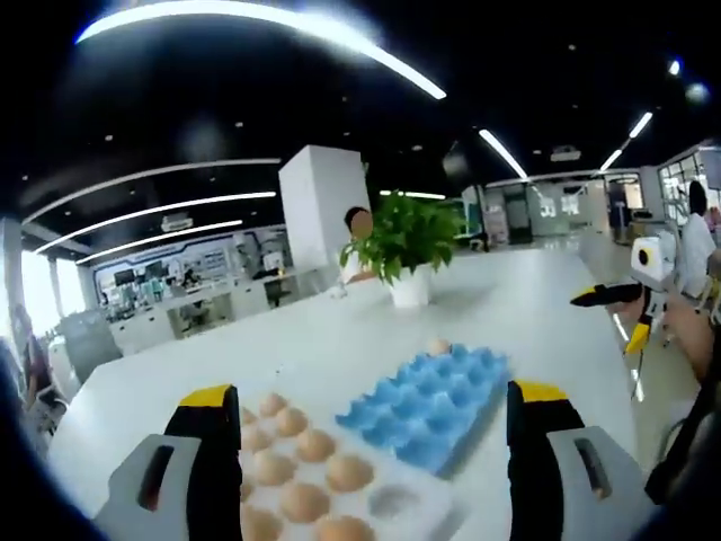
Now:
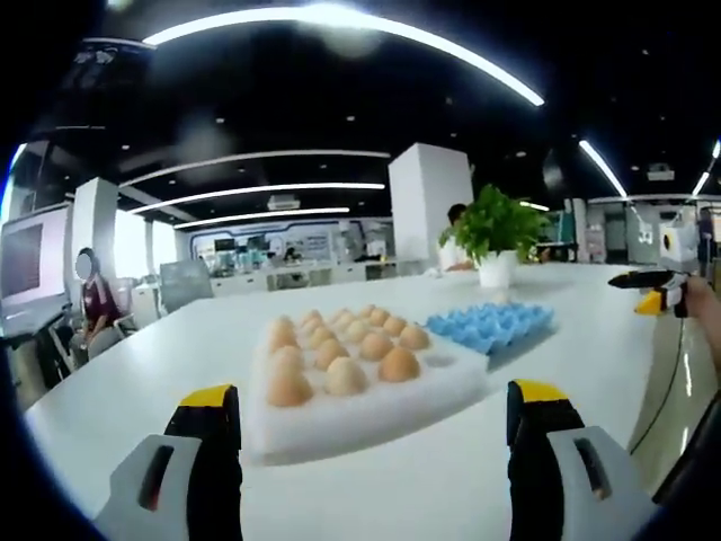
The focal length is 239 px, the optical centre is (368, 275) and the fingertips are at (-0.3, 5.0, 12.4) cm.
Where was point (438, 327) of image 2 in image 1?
[369, 417]
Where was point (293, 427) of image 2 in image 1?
out of view
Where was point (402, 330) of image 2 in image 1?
[328, 459]
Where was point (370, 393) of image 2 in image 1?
out of view
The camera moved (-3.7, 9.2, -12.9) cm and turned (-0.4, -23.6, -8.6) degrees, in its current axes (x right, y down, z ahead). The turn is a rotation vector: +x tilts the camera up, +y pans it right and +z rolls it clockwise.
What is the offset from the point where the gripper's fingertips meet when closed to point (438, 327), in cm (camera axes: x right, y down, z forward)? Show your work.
Same point in image 1: (369, 417)
Lens distortion: too large to triangulate
Depth by eye ≈ 36.2 cm
Right of the camera ≈ 11.1 cm
Down from the camera ≈ 8.2 cm
Offset = (right, down, depth) − fingertips = (11.1, 8.2, 36.2) − (-0.3, 5.0, 12.4) = (11.4, 3.2, 23.8) cm
Is that point where the fingertips would close? no
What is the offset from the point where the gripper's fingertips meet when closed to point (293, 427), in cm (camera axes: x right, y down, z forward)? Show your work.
Same point in image 1: out of view, so can't triangulate
Depth by eye ≈ 15.5 cm
Right of the camera ≈ -6.0 cm
Down from the camera ≈ 12.0 cm
Offset = (right, down, depth) − fingertips = (-6.0, 12.0, 15.5) − (-0.3, 5.0, 12.4) = (-5.7, 7.0, 3.1) cm
Is that point where the fingertips would close? no
